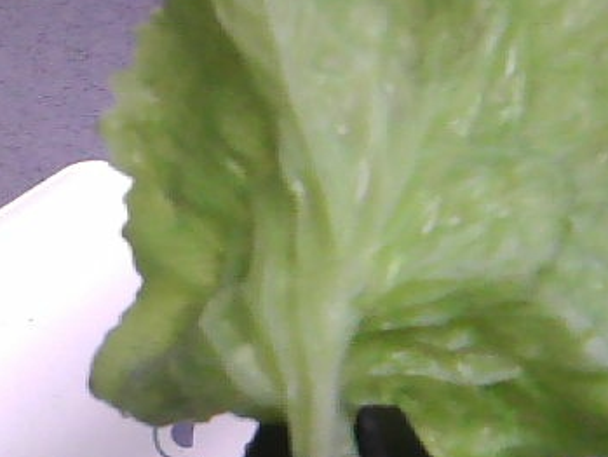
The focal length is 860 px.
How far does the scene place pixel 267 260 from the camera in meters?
0.100

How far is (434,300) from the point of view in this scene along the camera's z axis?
10.9cm

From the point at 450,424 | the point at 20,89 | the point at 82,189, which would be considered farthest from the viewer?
the point at 20,89

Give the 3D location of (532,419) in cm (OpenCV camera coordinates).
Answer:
(3.3, 2.7, 12.2)

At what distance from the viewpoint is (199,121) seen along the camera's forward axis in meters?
0.114

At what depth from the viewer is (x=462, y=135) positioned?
108 mm

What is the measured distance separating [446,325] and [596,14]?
0.047 metres

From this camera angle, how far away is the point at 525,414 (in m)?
0.122

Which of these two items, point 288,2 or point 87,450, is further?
point 87,450

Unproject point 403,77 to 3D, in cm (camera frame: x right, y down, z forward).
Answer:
(1.2, -1.8, 10.5)

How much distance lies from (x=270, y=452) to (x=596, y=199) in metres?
0.054

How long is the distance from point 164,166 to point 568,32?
2.24 inches

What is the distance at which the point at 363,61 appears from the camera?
102 mm

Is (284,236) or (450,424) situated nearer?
(284,236)

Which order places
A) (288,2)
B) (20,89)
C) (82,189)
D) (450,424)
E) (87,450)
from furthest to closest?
1. (20,89)
2. (82,189)
3. (87,450)
4. (450,424)
5. (288,2)

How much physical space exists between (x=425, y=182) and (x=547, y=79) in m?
0.023

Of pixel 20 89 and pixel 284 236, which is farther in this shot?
pixel 20 89

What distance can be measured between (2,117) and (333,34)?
0.521 meters

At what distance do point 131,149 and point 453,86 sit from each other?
0.045m

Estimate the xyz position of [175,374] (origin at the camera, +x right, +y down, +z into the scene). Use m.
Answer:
(-0.017, 0.019, 0.113)

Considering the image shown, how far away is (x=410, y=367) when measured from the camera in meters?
0.117

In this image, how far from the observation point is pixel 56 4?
662 millimetres

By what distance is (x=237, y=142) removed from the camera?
10.8 centimetres
